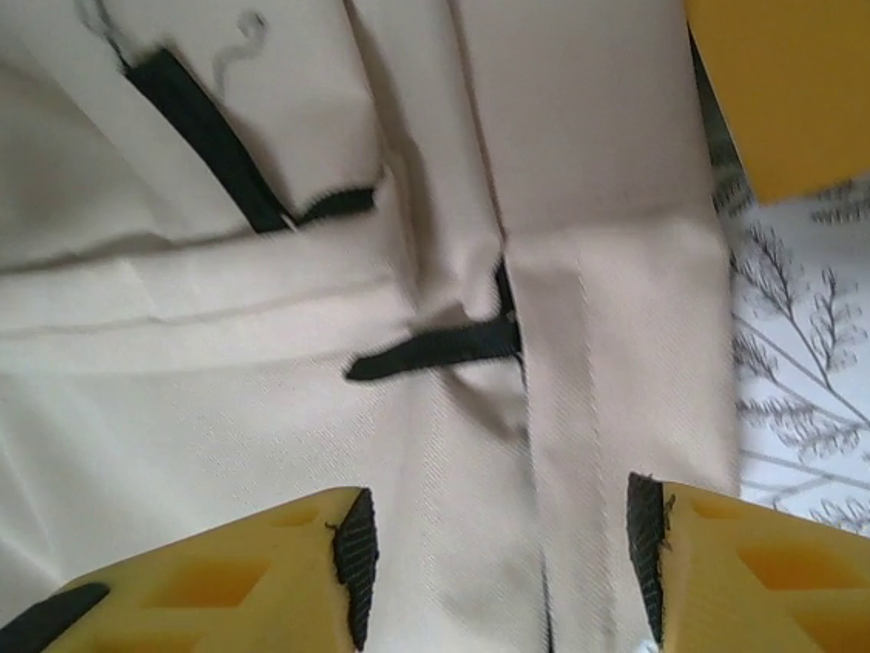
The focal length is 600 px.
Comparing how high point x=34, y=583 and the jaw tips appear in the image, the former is lower.
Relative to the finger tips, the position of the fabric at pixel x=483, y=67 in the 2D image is higher.
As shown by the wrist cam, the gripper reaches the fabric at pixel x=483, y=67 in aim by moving up.
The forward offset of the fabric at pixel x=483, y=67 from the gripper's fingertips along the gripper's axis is 0.066 m.
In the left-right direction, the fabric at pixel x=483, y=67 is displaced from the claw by 0.003 m to the left.
